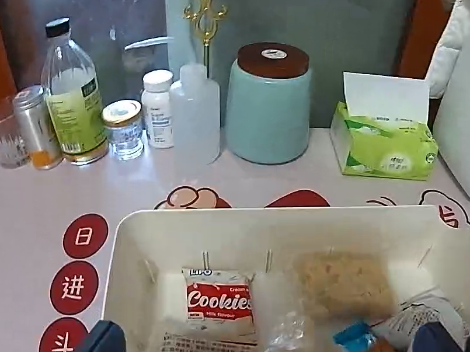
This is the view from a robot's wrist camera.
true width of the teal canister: 10.0 cm
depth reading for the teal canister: 38.0 cm
